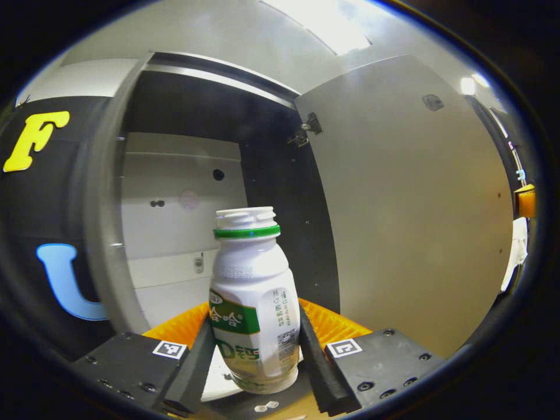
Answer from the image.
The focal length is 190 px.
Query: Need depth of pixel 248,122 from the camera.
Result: 43.5 cm
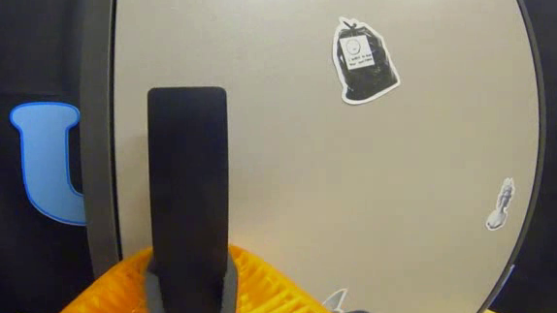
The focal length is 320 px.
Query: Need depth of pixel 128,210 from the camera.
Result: 14.7 cm
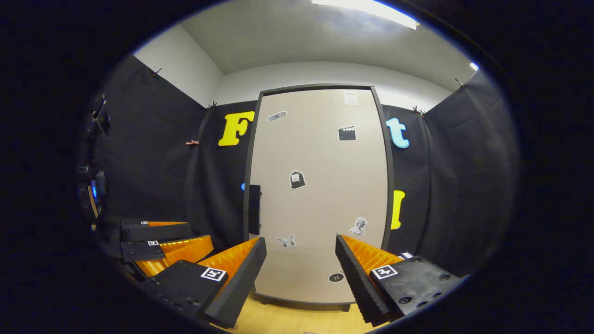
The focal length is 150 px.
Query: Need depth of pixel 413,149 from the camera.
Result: 84.4 cm
